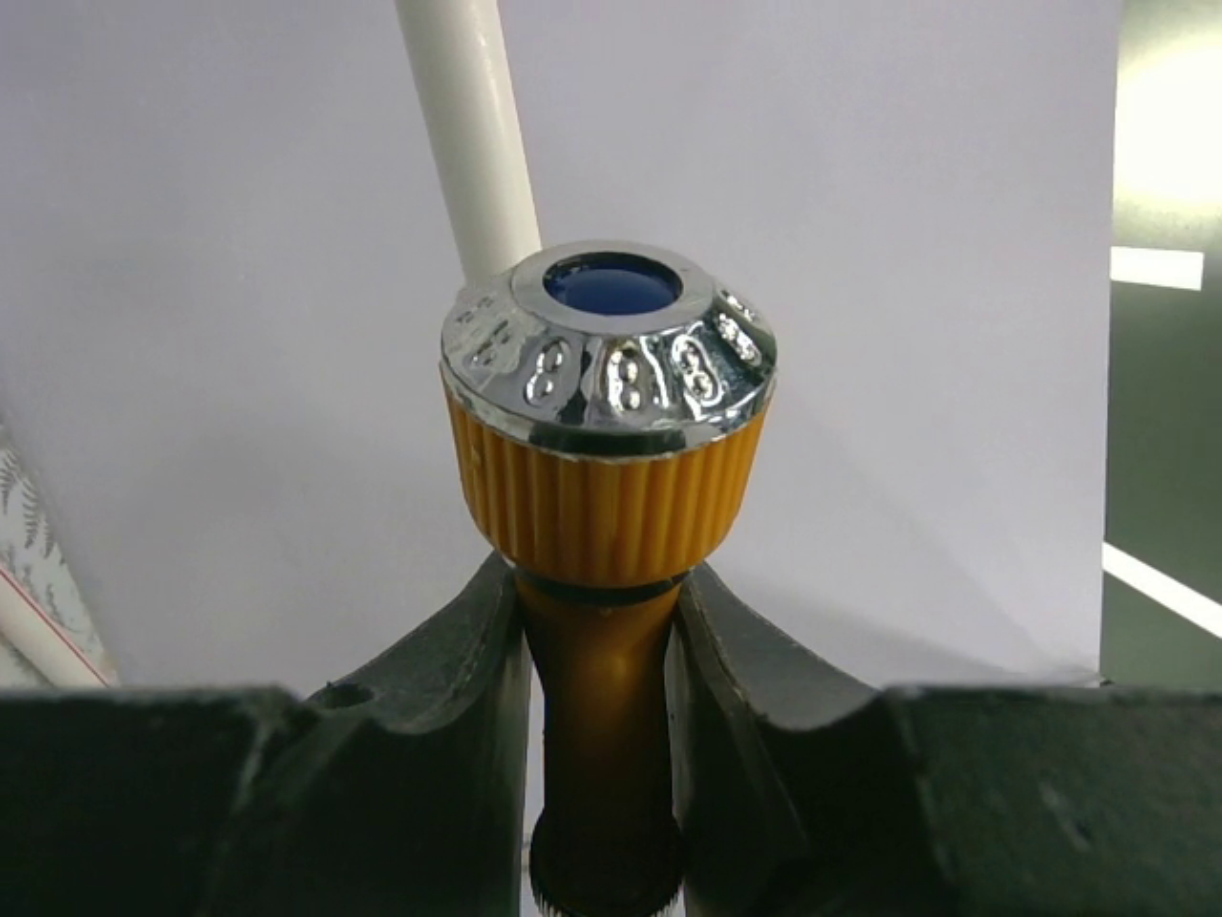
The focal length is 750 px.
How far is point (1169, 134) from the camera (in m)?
1.760
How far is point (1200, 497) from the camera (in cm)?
191.2
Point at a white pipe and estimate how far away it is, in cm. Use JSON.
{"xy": [451, 37], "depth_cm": 18.9}
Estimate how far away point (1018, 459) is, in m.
0.720
